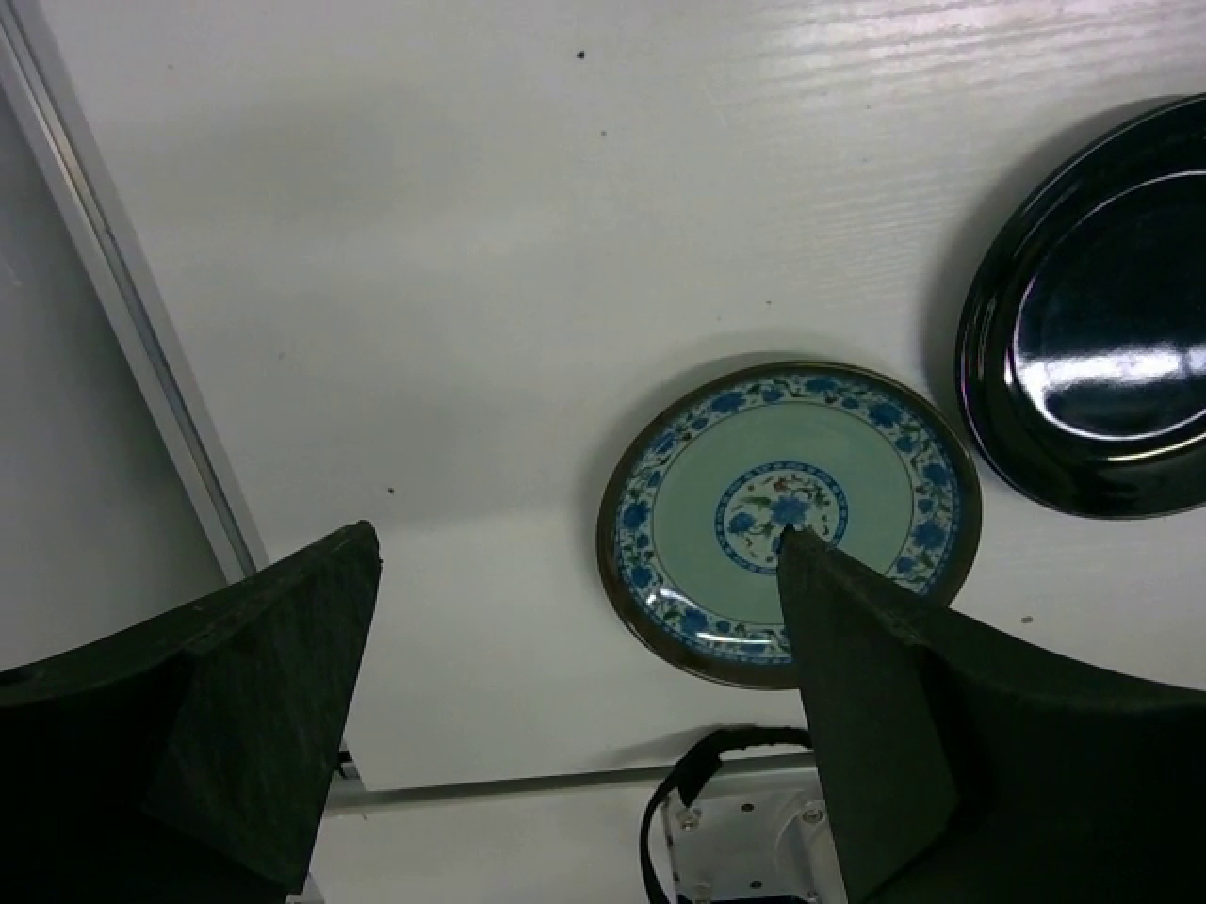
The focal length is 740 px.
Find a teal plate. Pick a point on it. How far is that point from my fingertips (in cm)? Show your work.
Where the fingertips would meet: pixel (576, 544), depth: about 14.9 cm
Teal plate: pixel (831, 451), depth: about 28.9 cm
Forward = object depth - fingertip depth = 28.9 - 14.9 = 14.0 cm
Right of the fingertips: about 9.4 cm
Down from the fingertips: about -1.9 cm
Total distance = sqrt(forward^2 + right^2 + down^2) = sqrt(14.0^2 + 9.4^2 + (-1.9)^2) = 17.0 cm
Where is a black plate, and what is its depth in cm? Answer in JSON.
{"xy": [1082, 330], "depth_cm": 26.3}
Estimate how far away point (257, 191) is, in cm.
25.5
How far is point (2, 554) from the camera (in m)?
0.302
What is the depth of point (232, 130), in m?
0.247
